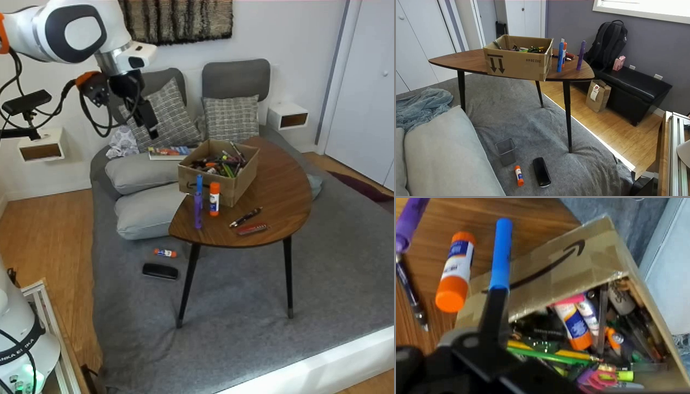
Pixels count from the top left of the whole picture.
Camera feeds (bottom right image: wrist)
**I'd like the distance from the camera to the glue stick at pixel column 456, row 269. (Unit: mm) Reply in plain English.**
The distance from the camera to the glue stick at pixel column 456, row 269 is 371 mm.

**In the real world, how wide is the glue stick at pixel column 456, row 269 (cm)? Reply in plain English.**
The width across the glue stick at pixel column 456, row 269 works out to 2.6 cm.

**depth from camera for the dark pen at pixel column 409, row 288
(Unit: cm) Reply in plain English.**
The depth of the dark pen at pixel column 409, row 288 is 47.2 cm.

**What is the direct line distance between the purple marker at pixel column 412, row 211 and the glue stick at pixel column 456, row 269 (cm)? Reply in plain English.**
The estimated distance from the glue stick at pixel column 456, row 269 to the purple marker at pixel column 412, row 211 is 6.8 cm.

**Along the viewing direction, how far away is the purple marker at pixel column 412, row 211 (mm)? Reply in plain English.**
The camera is separated from the purple marker at pixel column 412, row 211 by 341 mm.

